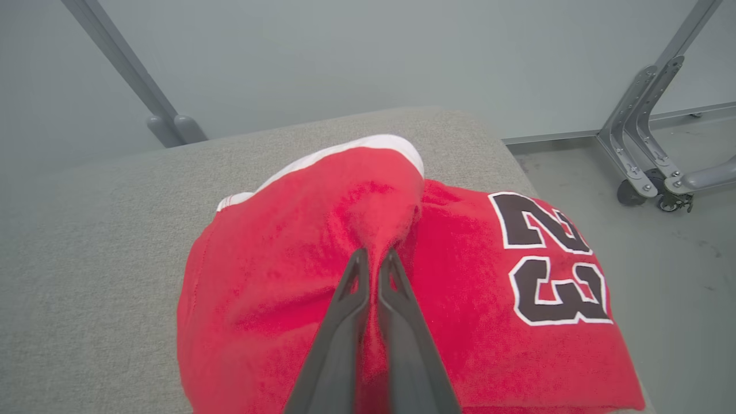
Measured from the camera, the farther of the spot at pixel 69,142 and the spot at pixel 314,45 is the spot at pixel 69,142.
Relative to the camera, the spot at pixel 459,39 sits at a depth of 20.3 inches.
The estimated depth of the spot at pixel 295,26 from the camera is 18.7 inches.
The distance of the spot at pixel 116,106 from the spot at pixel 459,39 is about 27.0 inches.
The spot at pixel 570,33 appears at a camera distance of 20.2 inches.
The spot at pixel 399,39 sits 20.0 inches from the camera.
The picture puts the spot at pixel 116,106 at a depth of 21.9 inches.
